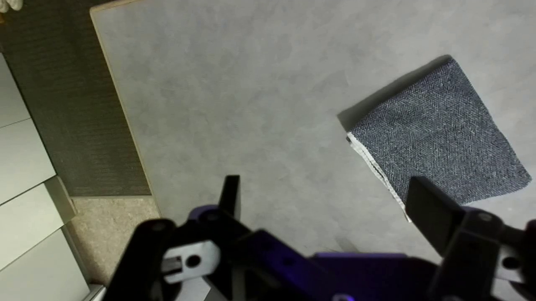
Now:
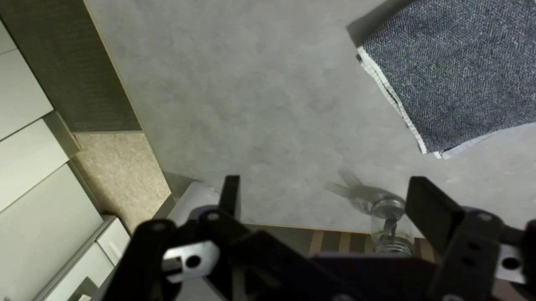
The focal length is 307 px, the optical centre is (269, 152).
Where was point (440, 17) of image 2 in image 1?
[411, 111]
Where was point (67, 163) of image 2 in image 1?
[61, 228]
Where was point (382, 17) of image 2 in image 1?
[366, 108]
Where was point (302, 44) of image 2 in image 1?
[300, 127]
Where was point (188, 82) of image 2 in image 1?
[200, 156]
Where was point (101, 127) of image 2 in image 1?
[101, 192]
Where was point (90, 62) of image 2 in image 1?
[98, 131]
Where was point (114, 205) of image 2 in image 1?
[103, 274]
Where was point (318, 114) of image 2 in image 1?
[315, 185]
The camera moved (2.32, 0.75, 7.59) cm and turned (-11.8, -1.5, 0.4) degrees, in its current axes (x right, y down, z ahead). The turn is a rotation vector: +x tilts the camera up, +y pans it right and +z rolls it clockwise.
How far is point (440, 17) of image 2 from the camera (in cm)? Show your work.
Same point in image 1: (411, 111)
Lens distortion: small
Without the rotation = (411, 111) rotated by (11.8, 1.5, -0.4) degrees = (428, 42)
Shift in y = 42 − 17 = 25 px
Pixels from centre = 42 − 152 = -110 px
Depth = (focal length × move down − pixels from centre × move ahead) / shift = (307 × 0.75 − (-110) × 7.59) / 25 = (230.25 − (-834.9)) / 25 = 1065.15 / 25 = 42.6 cm
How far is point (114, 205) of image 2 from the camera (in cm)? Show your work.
Same point in image 1: (103, 274)
Lens distortion: small
Without the rotation = (103, 274) rotated by (11.8, 1.5, -0.4) degrees = (123, 205)
Shift in x = 123 − 114 = 9 px, too small to triangulate
Depth ≈ 223.5 cm
